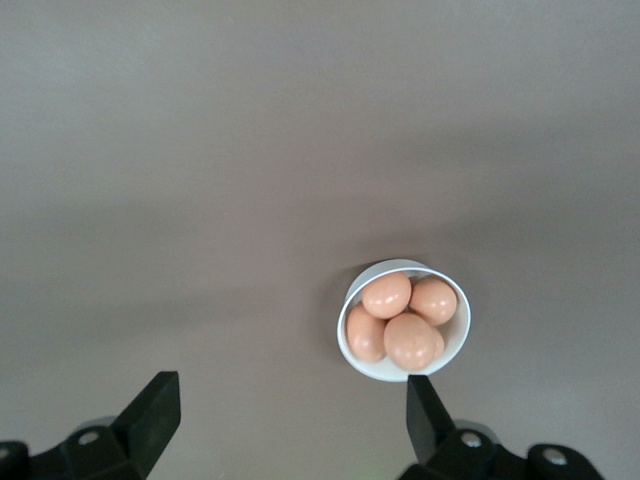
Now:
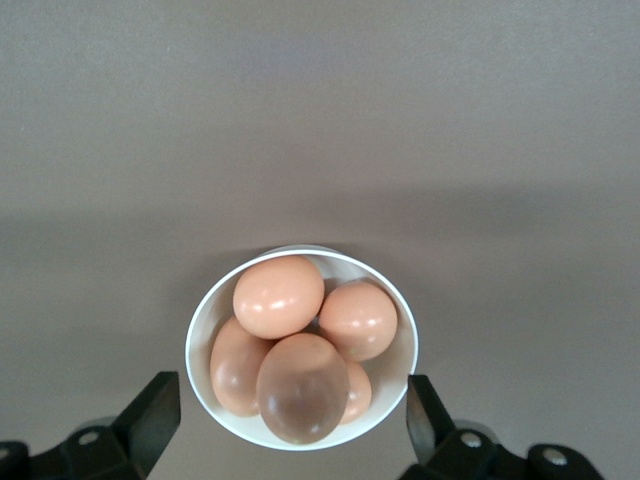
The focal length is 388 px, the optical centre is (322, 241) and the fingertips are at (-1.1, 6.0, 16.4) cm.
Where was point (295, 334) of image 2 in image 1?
[399, 314]
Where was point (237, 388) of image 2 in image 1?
[369, 347]
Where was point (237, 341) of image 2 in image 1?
[365, 321]
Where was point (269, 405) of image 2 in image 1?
[395, 352]
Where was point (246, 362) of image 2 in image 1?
[373, 332]
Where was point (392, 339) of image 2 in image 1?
[454, 311]
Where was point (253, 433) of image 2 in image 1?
[383, 372]
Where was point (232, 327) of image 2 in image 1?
[358, 313]
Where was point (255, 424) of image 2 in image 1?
[384, 366]
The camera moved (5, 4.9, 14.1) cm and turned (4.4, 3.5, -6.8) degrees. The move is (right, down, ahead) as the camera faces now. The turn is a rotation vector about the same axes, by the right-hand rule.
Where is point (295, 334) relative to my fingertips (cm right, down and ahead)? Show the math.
Same point in image 1: (399, 314)
Lens distortion: small
With the camera's turn undone = (399, 314) rotated by (-4.4, -3.5, 6.8) degrees = (365, 352)
Shift in x = 365 - 295 = 70 px
Pixels from centre = 365 - 322 = 43 px
Depth = (focal length * move right - pixels from centre * move ahead) / shift = (388 * 5 - 43 * 14.1) / 70 = (1940 - 606.3) / 70 = 1333.7 / 70 = 19.1 cm
Right of the camera = (x - centre x) * depth / focal length = (295 - 322) * 19.1 / 388 = -1.3 cm
Down from the camera = (y - centre y) * depth / focal length = (334 - 241) * 19.1 / 388 = 4.6 cm
From the fingertips = (right, down, depth) - fingertips = (-1.3, 4.6, 19.1) - (-1.1, 6.0, 16.4) = (-0.2, -1.4, 2.7) cm
Would closing now pinch that exact spot? no
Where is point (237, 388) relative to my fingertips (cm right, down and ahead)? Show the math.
Same point in image 1: (369, 347)
Lens distortion: small
With the camera's turn undone = (369, 347) rotated by (-4.4, -3.5, 6.8) degrees = (331, 383)
Shift in x = 331 - 237 = 94 px
Pixels from centre = 331 - 322 = 9 px
Depth = (focal length * move right - pixels from centre * move ahead) / shift = (388 * 5 - 9 * 14.1) / 94 = (1940 - 126.9) / 94 = 1813.1 / 94 = 19.3 cm
Right of the camera = (x - centre x) * depth / focal length = (237 - 322) * 19.3 / 388 = -4.2 cm
Down from the camera = (y - centre y) * depth / focal length = (388 - 241) * 19.3 / 388 = 7.3 cm
From the fingertips = (right, down, depth) - fingertips = (-4.2, 7.3, 19.3) - (-1.1, 6.0, 16.4) = (-3.1, 1.3, 2.9) cm
Would closing now pinch that exact spot? no
